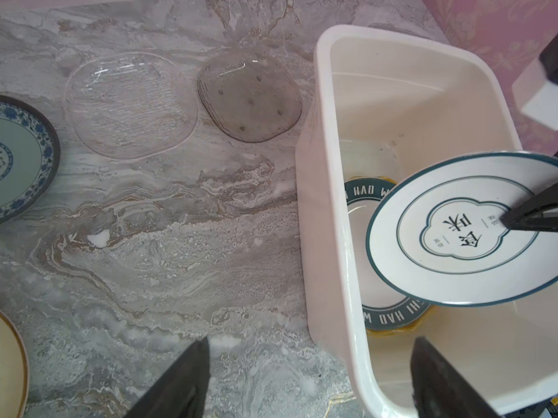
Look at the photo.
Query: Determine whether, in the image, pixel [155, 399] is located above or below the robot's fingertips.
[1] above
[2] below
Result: [2]
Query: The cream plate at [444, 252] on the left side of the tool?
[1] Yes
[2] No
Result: [2]
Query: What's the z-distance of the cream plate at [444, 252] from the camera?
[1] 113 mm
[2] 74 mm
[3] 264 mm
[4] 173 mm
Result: [3]
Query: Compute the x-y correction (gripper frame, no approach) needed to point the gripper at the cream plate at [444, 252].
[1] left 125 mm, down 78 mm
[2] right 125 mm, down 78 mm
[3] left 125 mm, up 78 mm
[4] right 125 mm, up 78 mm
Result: [2]
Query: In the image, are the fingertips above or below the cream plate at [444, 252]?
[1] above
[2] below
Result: [2]
